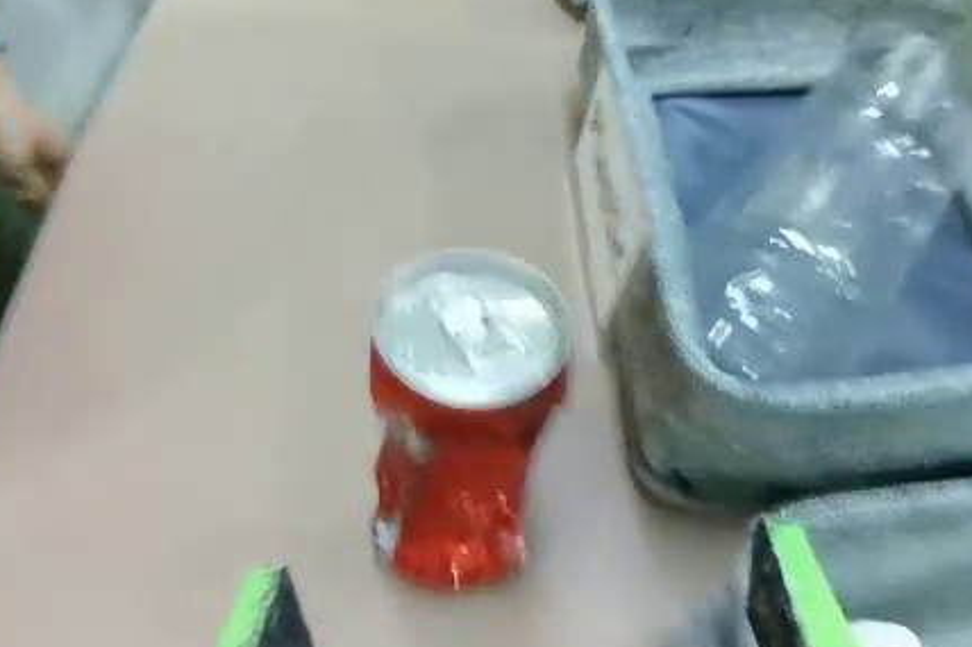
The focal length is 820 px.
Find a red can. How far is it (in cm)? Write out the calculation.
Position in the image: (468, 416)
Edge pixels: (382, 421), (546, 421)
Span in the image = 546 − 382 = 164 px
True span ≈ 4.3 cm
Depth = focal length × true span ÷ span in the image = 820 × 4.3 ÷ 164 = 21.5 cm
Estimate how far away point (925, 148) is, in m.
0.360
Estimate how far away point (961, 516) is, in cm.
21.5
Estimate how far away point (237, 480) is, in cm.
32.1
